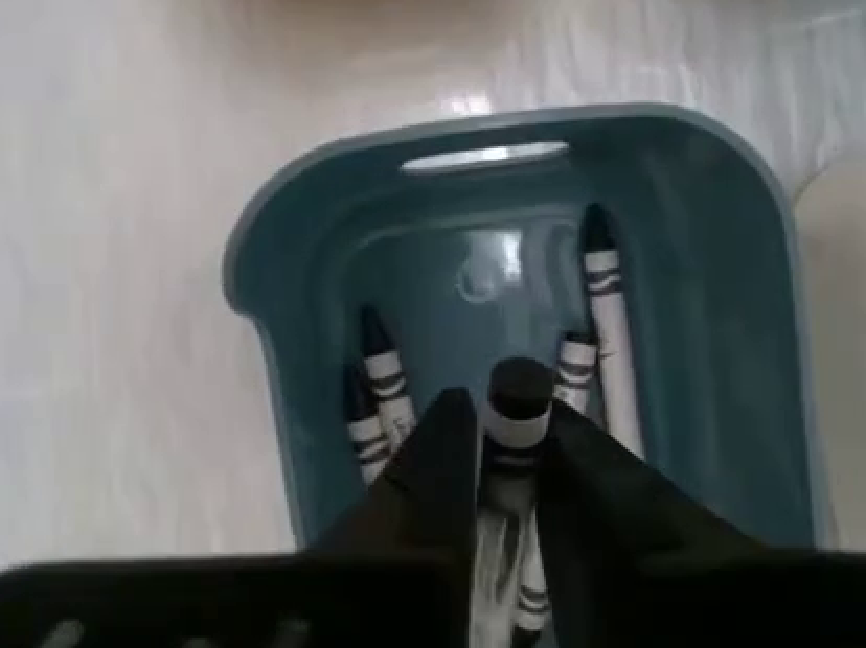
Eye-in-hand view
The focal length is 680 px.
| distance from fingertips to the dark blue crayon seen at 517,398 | 0.021 meters. |
